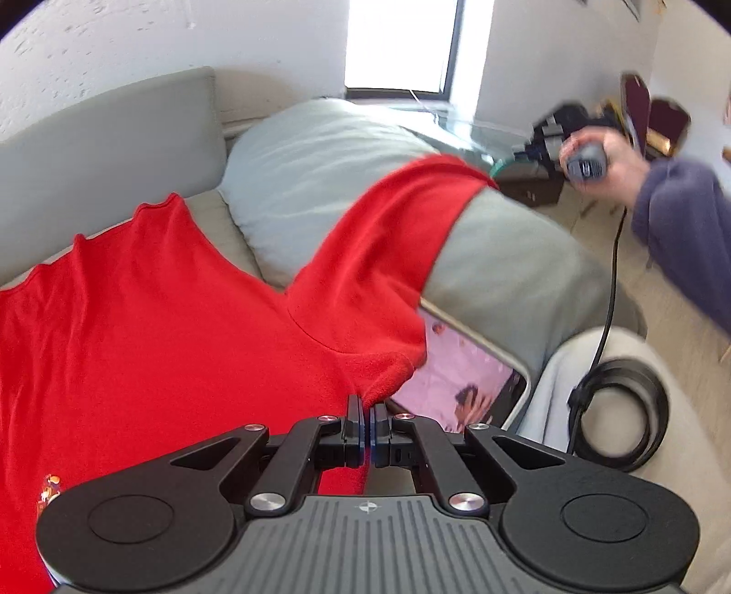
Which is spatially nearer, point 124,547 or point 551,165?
point 124,547

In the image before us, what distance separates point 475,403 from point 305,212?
0.860 ft

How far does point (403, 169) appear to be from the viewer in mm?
350

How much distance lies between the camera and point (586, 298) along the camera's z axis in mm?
257

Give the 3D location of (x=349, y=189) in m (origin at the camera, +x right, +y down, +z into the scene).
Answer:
(-0.022, -0.147, 0.361)

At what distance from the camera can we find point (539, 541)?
4.3 cm

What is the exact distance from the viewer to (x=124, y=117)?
1.278 ft

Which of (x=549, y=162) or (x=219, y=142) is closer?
(x=549, y=162)

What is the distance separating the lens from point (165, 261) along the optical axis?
344 millimetres

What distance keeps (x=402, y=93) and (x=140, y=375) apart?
1.075 meters

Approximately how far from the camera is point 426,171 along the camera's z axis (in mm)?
360

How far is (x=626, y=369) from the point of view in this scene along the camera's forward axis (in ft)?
0.609

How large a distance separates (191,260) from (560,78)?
5.388 feet

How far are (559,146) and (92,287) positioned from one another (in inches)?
23.93

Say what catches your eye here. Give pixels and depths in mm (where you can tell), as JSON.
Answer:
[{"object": "lit screen", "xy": [462, 379], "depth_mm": 238}, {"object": "coiled black cable", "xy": [617, 411]}, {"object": "grey pillow", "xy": [320, 156], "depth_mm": 417}, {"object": "red shirt", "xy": [146, 320], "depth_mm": 276}]

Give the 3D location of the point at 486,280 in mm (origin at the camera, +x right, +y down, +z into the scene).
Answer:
(97, -33, 267)

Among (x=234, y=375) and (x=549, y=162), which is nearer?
(x=234, y=375)

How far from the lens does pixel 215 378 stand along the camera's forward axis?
8.90 inches
